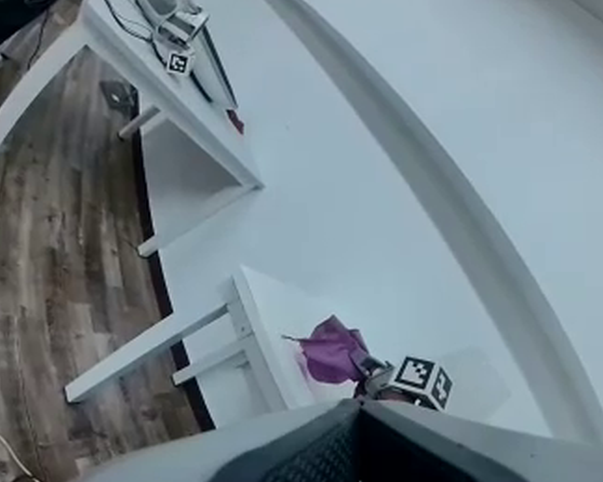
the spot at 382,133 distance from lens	124 cm
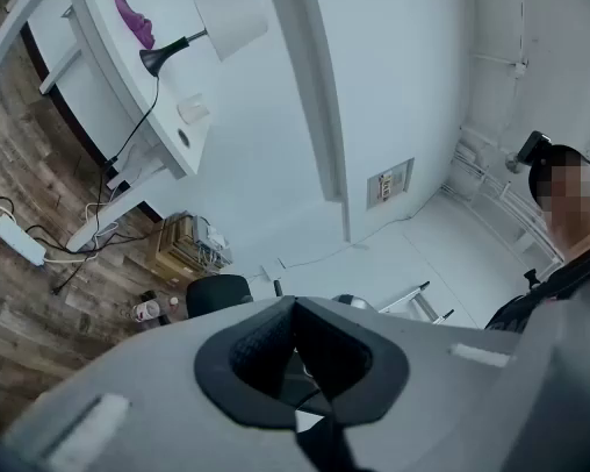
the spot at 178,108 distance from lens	41 cm
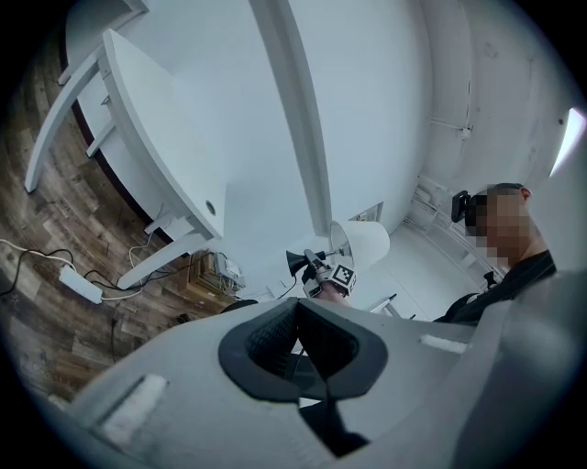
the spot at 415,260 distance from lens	177 cm
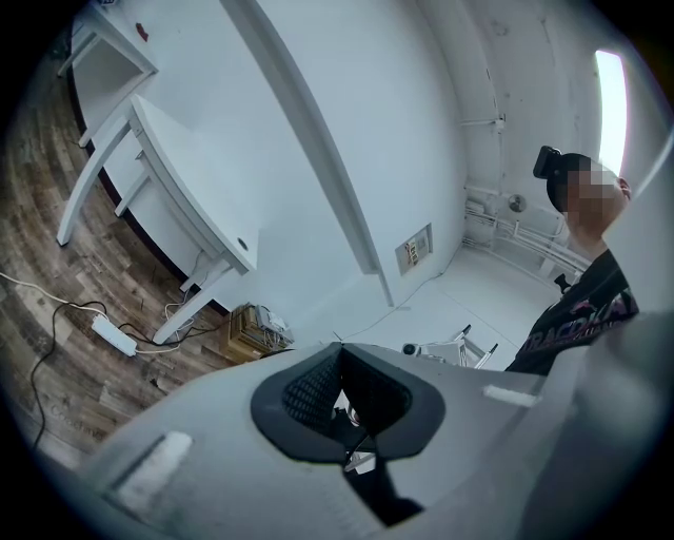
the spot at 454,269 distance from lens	205 cm
